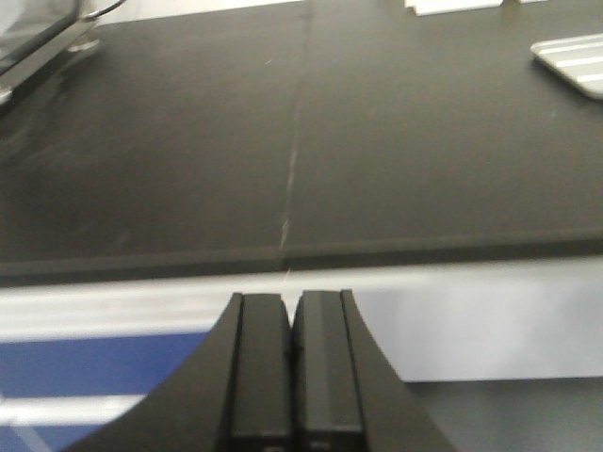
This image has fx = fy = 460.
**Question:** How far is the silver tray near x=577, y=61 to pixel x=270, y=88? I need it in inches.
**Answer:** As the crow flies, the silver tray near x=577, y=61 to pixel x=270, y=88 is 13.4 inches.

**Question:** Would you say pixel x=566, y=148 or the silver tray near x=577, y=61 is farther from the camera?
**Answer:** Comparing how far pixel x=566, y=148 and the silver tray near x=577, y=61 are from the camera, the farther is the silver tray near x=577, y=61.

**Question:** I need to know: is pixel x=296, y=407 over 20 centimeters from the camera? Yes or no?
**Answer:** no

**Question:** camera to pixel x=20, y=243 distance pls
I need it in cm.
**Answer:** The camera is separated from pixel x=20, y=243 by 36.8 centimeters.

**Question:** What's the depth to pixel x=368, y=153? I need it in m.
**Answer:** Pixel x=368, y=153 is at a depth of 0.406 meters.

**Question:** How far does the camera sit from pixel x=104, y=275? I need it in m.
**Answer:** Pixel x=104, y=275 appears at a camera distance of 0.333 meters.

